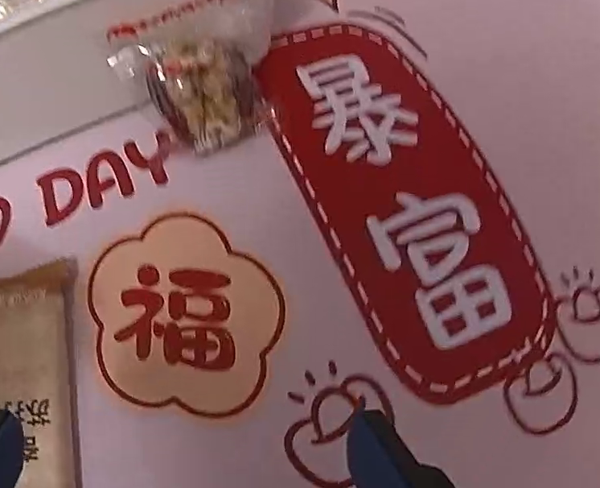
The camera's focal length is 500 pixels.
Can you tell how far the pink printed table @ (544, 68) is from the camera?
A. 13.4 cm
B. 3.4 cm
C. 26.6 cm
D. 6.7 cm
C. 26.6 cm
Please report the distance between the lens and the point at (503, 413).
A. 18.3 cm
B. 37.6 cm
A. 18.3 cm
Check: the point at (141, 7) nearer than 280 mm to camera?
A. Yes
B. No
A. Yes
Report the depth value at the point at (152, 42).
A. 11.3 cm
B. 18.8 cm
B. 18.8 cm
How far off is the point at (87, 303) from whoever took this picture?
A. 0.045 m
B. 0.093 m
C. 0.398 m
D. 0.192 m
D. 0.192 m
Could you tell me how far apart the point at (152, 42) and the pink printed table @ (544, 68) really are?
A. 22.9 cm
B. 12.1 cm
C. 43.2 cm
A. 22.9 cm
